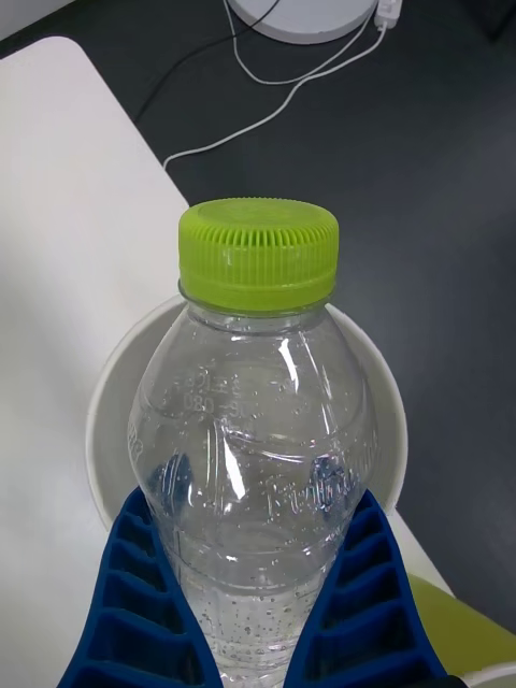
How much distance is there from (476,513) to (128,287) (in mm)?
1176

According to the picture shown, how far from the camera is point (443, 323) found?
1290mm

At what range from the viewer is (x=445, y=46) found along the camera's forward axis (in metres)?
1.454

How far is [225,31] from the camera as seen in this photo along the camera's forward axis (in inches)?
57.38

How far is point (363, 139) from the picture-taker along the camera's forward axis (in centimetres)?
139.1

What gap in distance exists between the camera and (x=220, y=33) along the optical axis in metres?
1.456

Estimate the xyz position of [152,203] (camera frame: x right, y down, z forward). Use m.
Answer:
(-0.129, -0.183, 0.538)

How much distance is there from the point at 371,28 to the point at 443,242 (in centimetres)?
81.6

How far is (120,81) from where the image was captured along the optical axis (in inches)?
56.03

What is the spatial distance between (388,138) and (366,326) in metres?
0.649

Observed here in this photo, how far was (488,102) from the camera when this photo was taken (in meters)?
1.419

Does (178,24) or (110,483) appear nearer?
(110,483)

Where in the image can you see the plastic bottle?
(259,463)

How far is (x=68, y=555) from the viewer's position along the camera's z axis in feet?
1.534

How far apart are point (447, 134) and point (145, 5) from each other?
1.143 m

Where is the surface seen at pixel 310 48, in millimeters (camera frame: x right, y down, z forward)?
(196, -1037, 1449)

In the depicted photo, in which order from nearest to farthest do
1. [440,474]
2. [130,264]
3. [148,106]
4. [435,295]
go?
[130,264]
[440,474]
[435,295]
[148,106]

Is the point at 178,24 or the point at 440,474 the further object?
the point at 178,24
